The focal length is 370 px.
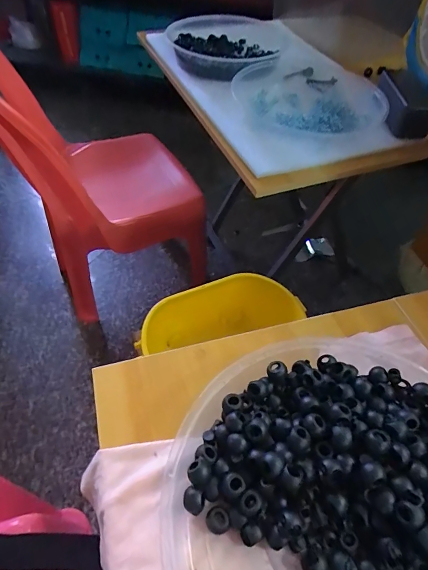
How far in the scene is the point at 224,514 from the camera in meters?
0.24

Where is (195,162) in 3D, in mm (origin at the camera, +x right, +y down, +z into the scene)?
(-68, -439, 1330)

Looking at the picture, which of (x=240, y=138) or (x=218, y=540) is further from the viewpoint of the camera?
(x=240, y=138)

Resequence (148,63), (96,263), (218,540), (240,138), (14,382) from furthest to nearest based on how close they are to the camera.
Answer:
(148,63)
(96,263)
(14,382)
(240,138)
(218,540)

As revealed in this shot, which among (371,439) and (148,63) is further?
(148,63)

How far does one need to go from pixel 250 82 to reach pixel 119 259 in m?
0.66

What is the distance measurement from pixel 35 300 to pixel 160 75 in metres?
1.08

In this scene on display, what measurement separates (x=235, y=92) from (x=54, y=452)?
0.76 metres

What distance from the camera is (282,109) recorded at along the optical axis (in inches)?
23.30

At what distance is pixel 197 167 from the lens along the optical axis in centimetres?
135.3

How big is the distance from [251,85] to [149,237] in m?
0.35

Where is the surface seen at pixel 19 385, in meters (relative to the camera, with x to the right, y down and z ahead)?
(-0.442, 0.229, 0.849)

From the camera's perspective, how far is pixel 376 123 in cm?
54.9

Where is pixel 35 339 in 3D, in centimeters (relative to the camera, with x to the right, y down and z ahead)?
(-44.1, 13.4, 92.2)

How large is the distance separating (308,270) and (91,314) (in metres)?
0.67

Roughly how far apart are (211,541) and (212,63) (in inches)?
26.60

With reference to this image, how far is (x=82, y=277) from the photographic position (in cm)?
88.8

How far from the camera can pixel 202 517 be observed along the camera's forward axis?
247 millimetres

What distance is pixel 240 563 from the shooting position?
0.23m

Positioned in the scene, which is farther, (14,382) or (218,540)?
(14,382)

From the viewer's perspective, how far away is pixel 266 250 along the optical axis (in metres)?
1.28

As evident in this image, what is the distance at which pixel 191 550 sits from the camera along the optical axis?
0.771 feet

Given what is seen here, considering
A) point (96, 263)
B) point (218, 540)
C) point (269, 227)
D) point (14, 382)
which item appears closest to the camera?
point (218, 540)
